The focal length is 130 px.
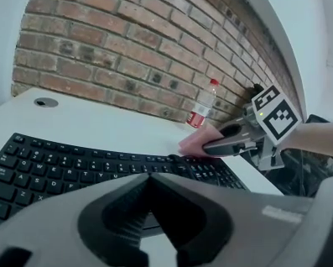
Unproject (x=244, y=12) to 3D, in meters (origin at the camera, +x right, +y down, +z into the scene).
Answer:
(0.426, -0.576, 0.425)

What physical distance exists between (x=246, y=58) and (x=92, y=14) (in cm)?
75.1

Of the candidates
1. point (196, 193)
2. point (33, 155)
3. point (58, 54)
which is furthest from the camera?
point (58, 54)

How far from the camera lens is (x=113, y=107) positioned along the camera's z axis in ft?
1.357

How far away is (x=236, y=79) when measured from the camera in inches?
24.19

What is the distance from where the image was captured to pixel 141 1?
0.881 feet

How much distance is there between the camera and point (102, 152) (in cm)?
18.0

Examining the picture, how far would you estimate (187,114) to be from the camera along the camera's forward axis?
590 millimetres

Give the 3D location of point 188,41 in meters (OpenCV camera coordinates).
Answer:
(0.098, -0.346, 0.410)

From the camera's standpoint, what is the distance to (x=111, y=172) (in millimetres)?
159

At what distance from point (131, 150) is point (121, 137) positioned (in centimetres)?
4.8

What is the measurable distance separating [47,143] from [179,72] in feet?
1.547

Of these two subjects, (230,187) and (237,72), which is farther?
(237,72)

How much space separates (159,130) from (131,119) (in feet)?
0.329

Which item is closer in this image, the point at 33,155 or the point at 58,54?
the point at 33,155

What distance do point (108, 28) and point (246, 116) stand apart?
1.467 ft

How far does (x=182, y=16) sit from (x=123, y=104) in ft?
1.312

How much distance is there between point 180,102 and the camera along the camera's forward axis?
0.539m

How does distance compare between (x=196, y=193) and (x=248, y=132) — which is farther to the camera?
(x=248, y=132)

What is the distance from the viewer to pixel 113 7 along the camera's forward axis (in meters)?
0.248

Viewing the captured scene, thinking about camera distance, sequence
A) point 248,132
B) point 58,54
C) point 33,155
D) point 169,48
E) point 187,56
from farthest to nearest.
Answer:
point 187,56 > point 169,48 > point 58,54 > point 248,132 > point 33,155

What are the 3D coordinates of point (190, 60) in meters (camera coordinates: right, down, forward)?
(0.101, -0.285, 0.454)

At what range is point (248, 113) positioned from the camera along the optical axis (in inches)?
9.46
